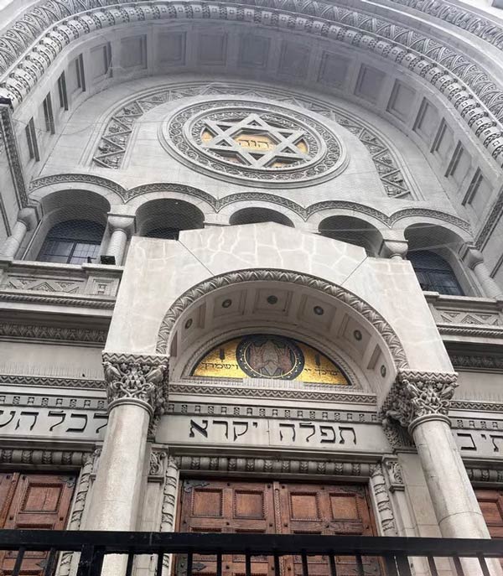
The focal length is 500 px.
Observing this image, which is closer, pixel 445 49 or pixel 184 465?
pixel 184 465

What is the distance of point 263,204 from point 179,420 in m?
5.99

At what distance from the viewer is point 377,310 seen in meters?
7.34

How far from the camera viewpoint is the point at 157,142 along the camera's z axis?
1317 centimetres

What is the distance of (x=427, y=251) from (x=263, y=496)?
7817 millimetres

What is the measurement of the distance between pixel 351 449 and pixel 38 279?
19.2 feet

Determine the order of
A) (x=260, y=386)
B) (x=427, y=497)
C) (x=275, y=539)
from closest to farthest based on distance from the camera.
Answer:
(x=275, y=539) → (x=427, y=497) → (x=260, y=386)

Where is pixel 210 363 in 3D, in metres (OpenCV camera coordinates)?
(-0.66, 1.22, 8.11)

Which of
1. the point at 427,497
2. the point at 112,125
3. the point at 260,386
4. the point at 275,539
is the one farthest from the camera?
the point at 112,125

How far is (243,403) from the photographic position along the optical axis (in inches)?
289

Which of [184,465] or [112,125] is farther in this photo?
[112,125]

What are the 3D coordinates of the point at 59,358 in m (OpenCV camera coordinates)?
(-2.88, 1.05, 7.51)

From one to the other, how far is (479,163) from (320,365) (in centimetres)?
676

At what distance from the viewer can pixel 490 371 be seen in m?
8.50

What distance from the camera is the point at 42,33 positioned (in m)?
11.6

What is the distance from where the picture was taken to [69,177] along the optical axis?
37.1 ft

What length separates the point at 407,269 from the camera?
8055mm

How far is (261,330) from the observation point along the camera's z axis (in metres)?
8.62

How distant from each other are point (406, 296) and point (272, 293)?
208 centimetres

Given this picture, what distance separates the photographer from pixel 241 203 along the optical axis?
11.5 m

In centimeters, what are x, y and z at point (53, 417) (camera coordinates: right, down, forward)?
(-270, 176, 682)

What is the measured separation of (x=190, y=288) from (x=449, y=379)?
146 inches

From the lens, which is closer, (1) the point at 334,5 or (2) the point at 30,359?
(2) the point at 30,359
